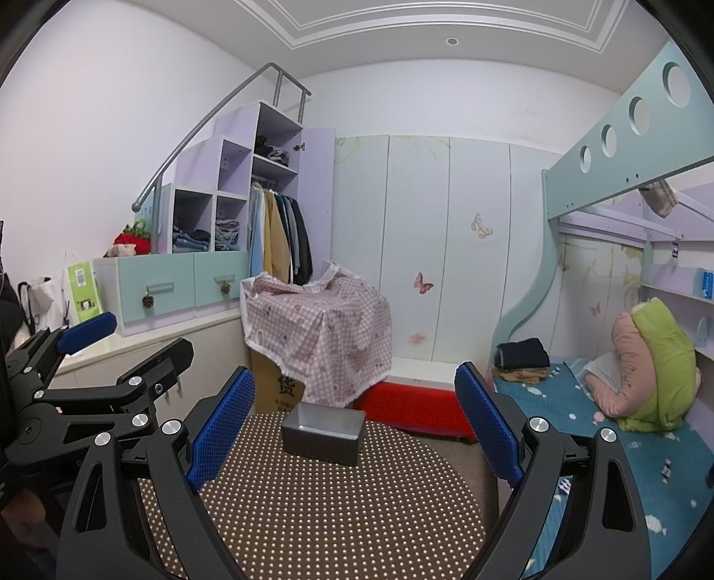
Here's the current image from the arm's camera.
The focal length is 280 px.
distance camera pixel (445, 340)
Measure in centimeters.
170.7cm.
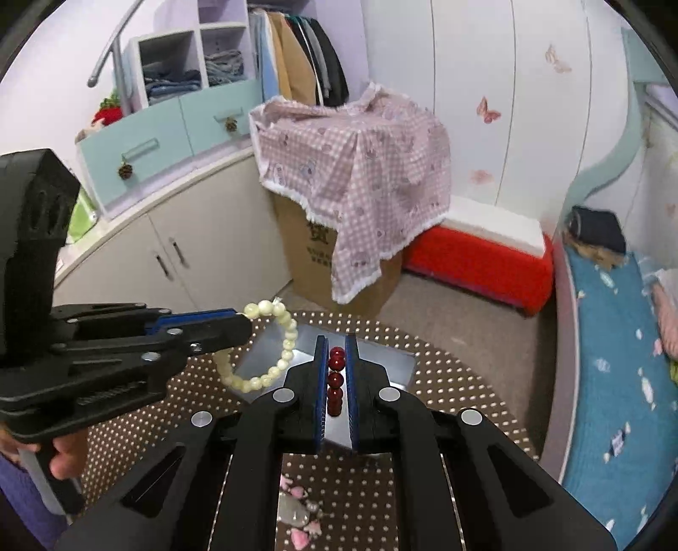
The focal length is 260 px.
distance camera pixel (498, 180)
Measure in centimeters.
109.1cm.
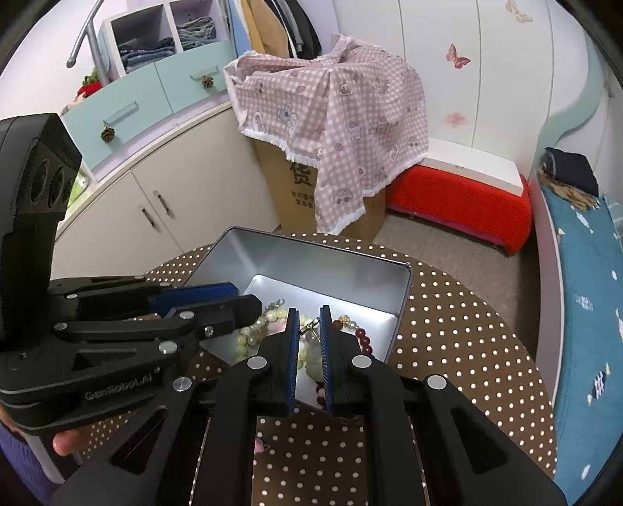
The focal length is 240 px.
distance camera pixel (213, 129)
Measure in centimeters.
75.9cm.
